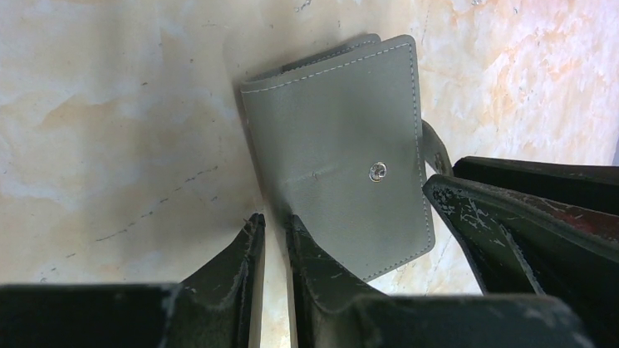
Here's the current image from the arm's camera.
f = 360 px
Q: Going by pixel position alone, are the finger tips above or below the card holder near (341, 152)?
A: below
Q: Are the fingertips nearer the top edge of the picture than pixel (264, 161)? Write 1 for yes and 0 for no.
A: 0
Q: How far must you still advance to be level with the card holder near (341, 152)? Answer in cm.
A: 2.0
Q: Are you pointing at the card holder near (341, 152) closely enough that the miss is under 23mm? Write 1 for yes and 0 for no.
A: 0
